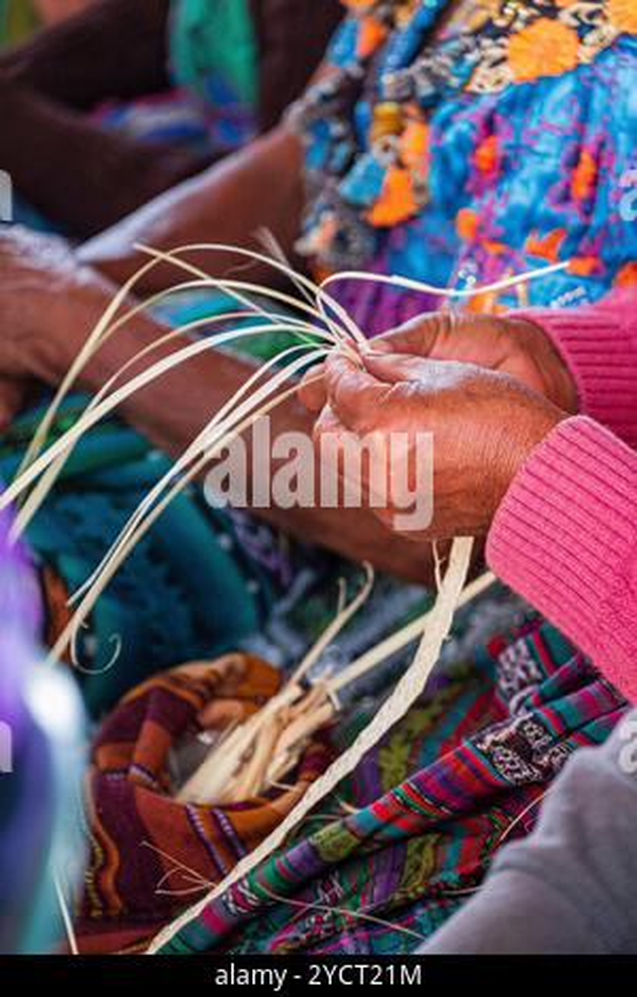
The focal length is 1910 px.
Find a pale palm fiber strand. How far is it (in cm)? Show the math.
Position in the image: (366, 737)
Edge pixels: (153, 953), (472, 541)
Apparent span = √((472 − 153)² + (953 − 541)²) = 521 px
Actual span ≈ 27.0 cm
Depth = focal length × actual span ÷ apparent span = 1910 × 27.0 ÷ 521 = 99.0 cm
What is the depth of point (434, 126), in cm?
122.8
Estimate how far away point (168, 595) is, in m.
1.273
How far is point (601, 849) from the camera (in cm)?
82.7
